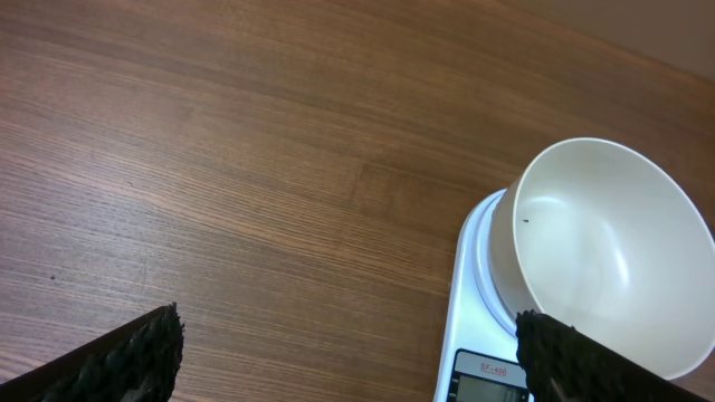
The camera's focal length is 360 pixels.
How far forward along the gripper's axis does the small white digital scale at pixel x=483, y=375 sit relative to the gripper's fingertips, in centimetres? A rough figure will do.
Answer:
12 centimetres forward.
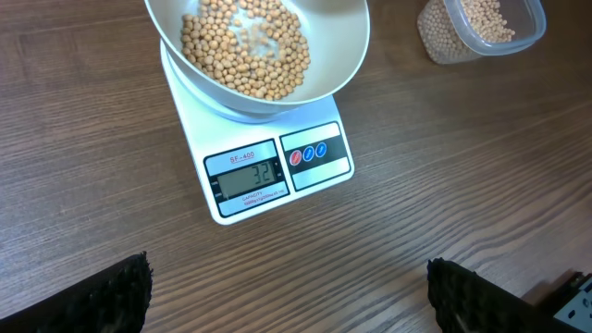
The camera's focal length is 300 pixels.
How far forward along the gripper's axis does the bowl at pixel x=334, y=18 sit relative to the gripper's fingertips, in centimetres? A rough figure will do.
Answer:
23 centimetres forward.
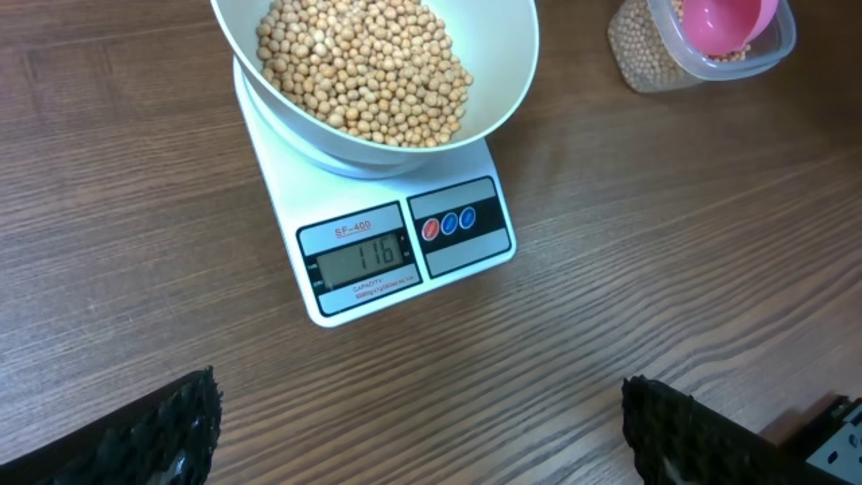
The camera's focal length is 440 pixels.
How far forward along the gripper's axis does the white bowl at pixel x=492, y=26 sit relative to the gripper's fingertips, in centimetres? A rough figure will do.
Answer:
23 centimetres forward.
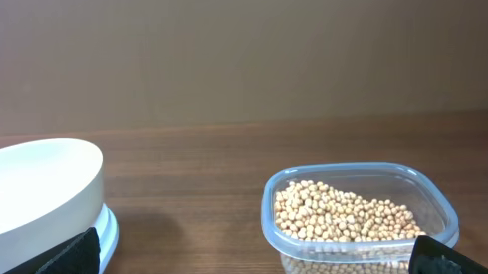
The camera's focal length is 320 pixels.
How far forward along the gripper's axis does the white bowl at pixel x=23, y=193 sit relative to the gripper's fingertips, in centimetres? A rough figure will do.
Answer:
23 centimetres forward.
